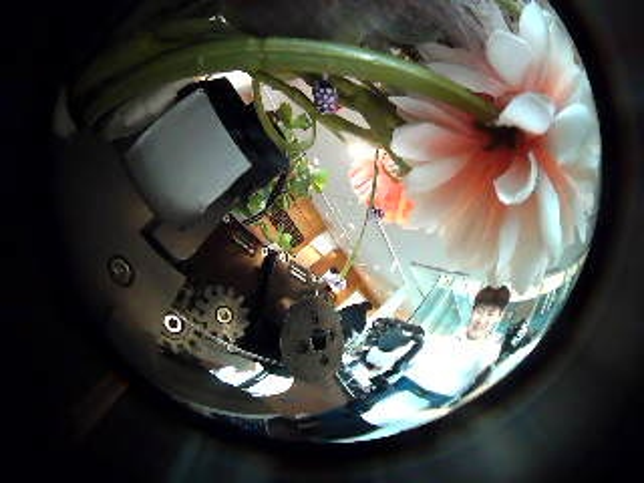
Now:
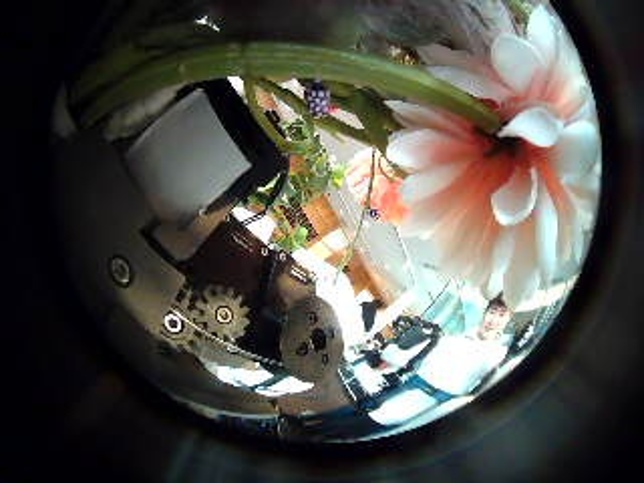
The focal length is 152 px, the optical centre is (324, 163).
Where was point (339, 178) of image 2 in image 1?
[320, 182]
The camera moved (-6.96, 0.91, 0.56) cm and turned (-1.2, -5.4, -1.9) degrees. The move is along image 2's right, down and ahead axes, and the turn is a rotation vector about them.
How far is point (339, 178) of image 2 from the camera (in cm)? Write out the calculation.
Same point in image 1: (320, 182)
Lens distortion: small
Corrected for the turn = (320, 182) rotated by (1.2, 5.4, 1.9) degrees = (334, 179)
Shift in x = 334 - 339 = -5 px, too small to triangulate
Estimated depth ~ 212.7 cm
